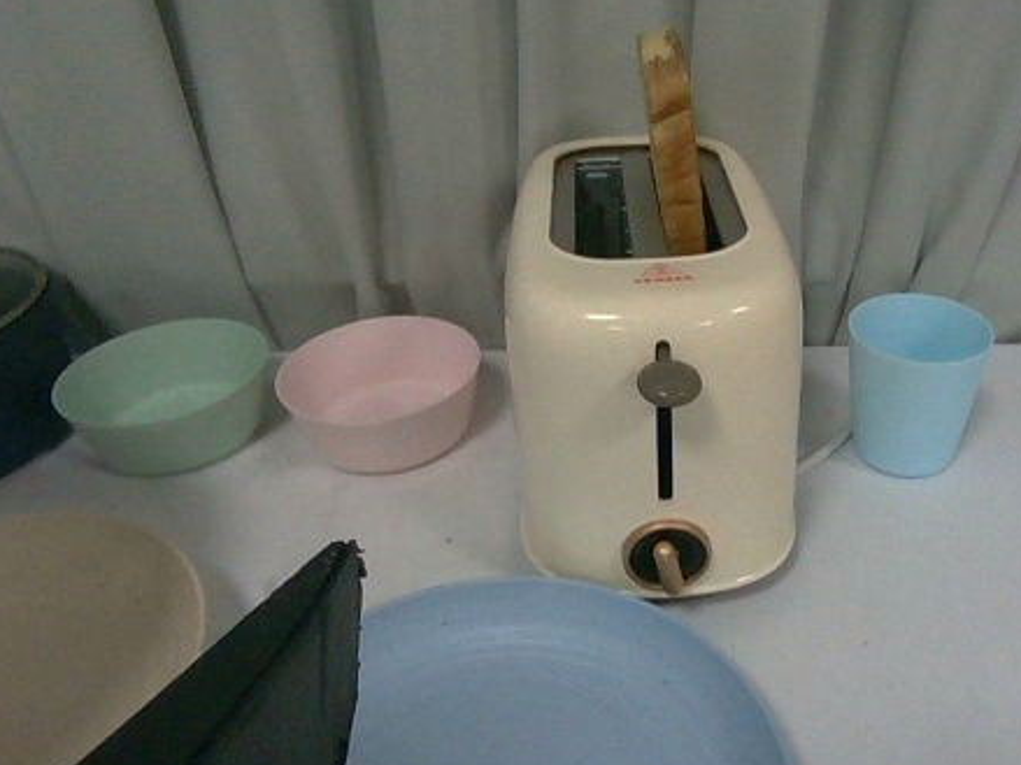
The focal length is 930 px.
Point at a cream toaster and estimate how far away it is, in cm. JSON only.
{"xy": [654, 361], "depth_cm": 35.4}
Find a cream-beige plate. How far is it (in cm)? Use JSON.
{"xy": [33, 628], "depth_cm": 42.5}
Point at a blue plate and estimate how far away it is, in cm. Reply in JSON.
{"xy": [550, 733], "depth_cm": 37.1}
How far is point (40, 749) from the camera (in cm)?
37.1
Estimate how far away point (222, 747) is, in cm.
7.5
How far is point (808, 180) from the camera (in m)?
0.552
